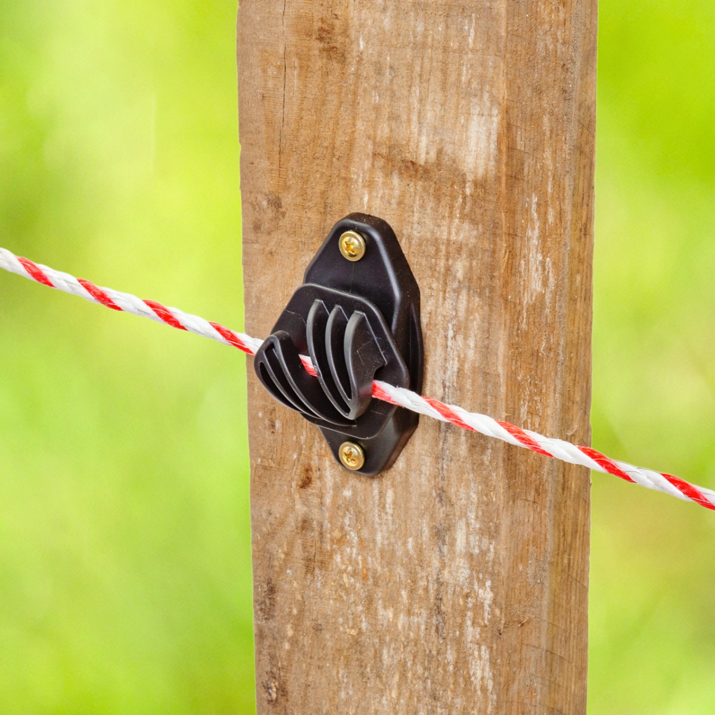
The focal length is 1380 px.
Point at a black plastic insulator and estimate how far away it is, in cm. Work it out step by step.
Location: (350, 344)
Edges: (357, 214), (357, 471)
Size in pixels = 471 − 214 = 257 px
Physical size ≈ 7.7 cm
Depth = focal length × physical size ÷ size in pixels = 1380 × 7.7 ÷ 257 = 41.3 cm
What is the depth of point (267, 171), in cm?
43.0
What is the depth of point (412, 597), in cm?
43.4
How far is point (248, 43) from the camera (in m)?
0.426
